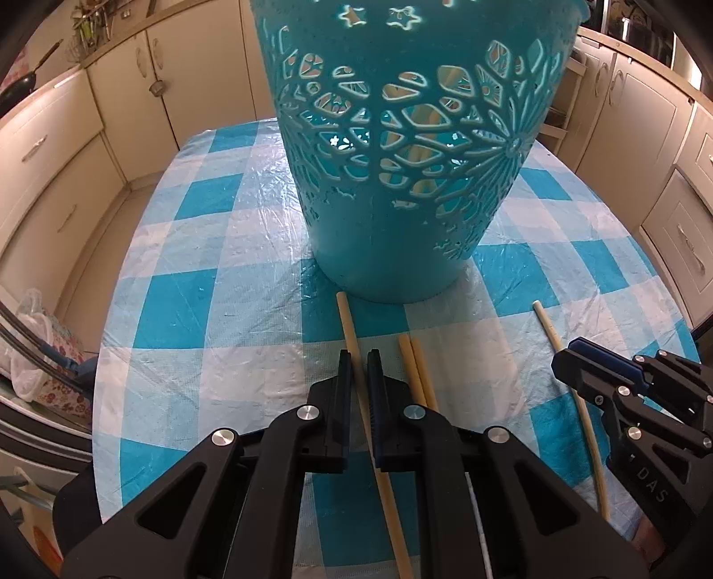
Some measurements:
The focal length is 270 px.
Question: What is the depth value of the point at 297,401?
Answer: around 11.7 centimeters

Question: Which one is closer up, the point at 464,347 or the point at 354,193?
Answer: the point at 354,193

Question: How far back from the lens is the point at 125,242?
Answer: around 77.5 centimeters

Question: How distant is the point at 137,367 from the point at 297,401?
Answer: around 10.0 centimeters

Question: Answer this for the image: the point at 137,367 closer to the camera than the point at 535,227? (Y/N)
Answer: Y

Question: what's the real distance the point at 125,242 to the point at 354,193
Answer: around 113.4 centimeters

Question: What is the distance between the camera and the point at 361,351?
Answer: around 13.2 centimeters

